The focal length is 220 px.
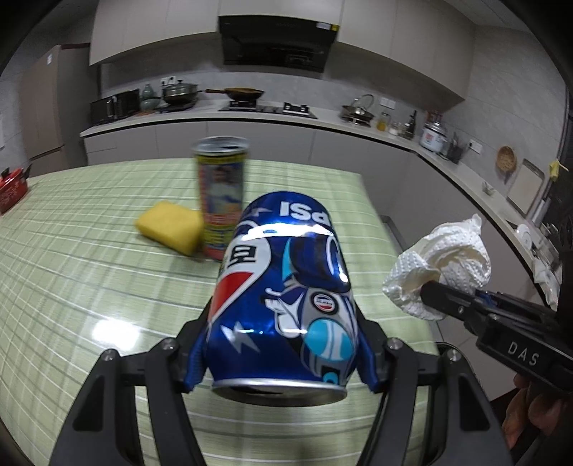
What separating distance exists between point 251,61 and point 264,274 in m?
2.06

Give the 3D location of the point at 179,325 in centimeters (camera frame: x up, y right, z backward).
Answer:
(-7.4, -9.2, -17.7)

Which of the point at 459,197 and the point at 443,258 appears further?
the point at 459,197

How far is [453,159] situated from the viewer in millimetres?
1439

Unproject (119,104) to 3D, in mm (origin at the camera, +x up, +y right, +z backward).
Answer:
(1218, -1388, -1218)

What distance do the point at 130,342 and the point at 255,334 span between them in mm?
170

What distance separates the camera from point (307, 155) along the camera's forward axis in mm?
1521

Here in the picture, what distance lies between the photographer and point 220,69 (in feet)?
4.71

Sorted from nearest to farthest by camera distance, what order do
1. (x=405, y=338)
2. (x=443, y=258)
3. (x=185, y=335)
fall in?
1. (x=185, y=335)
2. (x=443, y=258)
3. (x=405, y=338)

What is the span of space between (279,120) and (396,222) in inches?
51.70

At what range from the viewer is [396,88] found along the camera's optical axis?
1.49 meters

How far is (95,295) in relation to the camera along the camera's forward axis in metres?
0.18

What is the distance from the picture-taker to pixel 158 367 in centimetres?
5.6

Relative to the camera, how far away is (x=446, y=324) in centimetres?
105.9

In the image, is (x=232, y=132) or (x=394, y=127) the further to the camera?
(x=394, y=127)

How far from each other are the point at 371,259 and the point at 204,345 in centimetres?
24.9

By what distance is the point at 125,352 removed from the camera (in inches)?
5.65

